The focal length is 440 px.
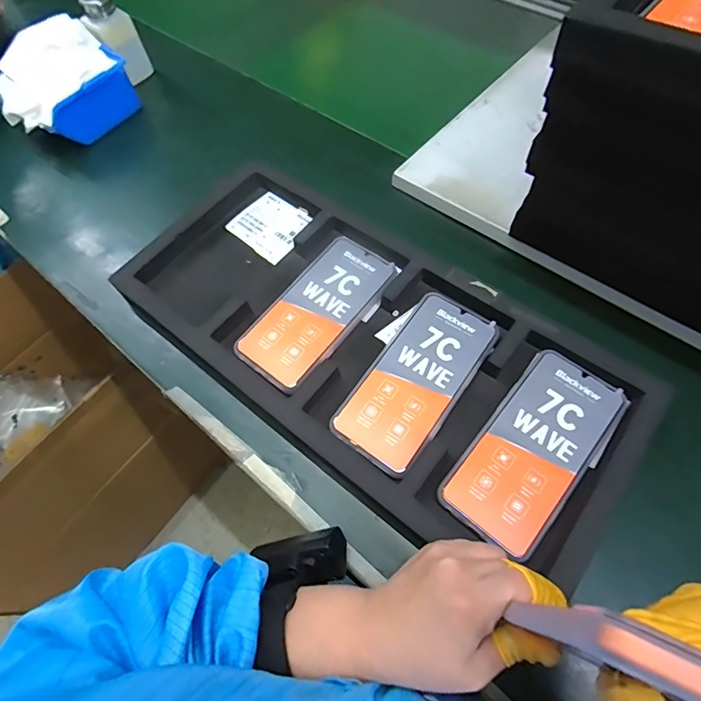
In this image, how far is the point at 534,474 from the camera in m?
0.344

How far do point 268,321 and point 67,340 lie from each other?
2.582 ft

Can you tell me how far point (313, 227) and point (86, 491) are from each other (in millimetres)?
627

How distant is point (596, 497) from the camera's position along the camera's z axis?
323mm

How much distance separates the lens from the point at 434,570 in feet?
0.837

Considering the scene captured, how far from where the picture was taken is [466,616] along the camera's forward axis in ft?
0.769

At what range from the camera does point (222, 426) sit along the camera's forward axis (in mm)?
404

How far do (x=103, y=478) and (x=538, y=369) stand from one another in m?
0.747

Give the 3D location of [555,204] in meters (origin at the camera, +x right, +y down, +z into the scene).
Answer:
(0.194, -0.138, 0.419)

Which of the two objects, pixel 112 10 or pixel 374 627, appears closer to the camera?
pixel 374 627

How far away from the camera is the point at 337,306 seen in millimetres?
428

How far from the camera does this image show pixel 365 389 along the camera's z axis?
15.25 inches

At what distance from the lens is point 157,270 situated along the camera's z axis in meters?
0.472

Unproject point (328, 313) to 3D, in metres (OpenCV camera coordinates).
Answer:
(-0.021, -0.035, 0.425)

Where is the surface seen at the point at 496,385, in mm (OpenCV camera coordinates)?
(127, 31, 387)

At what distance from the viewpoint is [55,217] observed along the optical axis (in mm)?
545

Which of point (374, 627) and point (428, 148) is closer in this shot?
point (374, 627)

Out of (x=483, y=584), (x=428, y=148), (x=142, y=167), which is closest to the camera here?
(x=483, y=584)

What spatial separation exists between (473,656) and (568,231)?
1.262 ft

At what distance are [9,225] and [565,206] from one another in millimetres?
636

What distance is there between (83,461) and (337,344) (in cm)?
56.2

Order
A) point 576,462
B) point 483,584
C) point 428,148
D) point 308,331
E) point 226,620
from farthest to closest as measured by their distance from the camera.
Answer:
1. point 428,148
2. point 308,331
3. point 576,462
4. point 226,620
5. point 483,584

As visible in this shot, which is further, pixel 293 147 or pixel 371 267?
pixel 293 147
